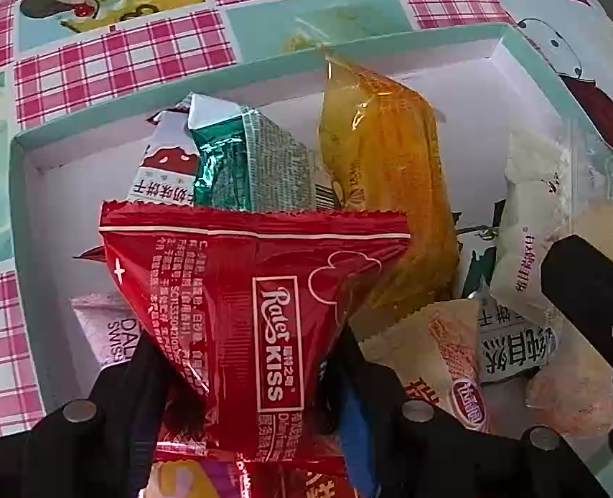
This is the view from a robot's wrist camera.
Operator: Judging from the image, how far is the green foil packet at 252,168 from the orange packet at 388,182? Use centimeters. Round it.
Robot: Roughly 5 cm
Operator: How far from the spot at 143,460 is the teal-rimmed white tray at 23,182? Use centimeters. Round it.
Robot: Roughly 15 cm
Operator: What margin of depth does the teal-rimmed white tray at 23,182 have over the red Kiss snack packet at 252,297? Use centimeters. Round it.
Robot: Roughly 8 cm
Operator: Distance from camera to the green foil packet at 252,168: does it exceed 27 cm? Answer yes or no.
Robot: No
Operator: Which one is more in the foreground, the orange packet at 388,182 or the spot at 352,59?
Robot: The orange packet at 388,182
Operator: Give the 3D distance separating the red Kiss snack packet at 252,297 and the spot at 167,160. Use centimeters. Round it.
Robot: Roughly 10 cm
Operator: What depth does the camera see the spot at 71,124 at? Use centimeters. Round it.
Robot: Roughly 17 cm
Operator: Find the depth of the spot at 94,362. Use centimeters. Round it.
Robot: Roughly 16 cm
